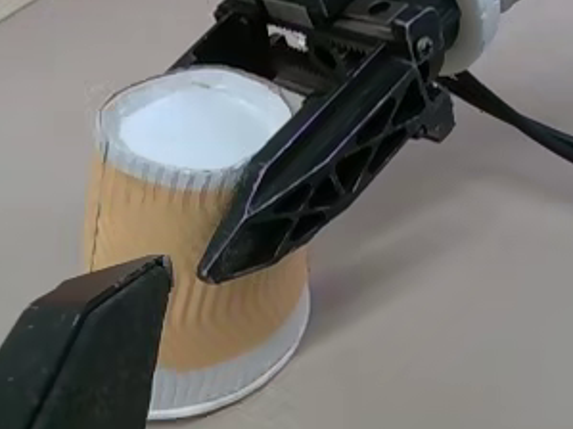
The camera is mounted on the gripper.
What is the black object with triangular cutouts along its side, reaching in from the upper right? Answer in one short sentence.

It is a finger of a robotic gripper.

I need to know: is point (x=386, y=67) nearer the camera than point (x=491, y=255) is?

yes

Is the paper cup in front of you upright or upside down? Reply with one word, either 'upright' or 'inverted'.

Inverted

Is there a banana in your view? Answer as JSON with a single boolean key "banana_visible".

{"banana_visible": false}

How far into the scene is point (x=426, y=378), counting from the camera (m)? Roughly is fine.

0.24 meters

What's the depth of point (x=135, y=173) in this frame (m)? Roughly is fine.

0.19 meters

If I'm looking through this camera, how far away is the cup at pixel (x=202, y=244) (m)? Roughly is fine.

0.19 meters

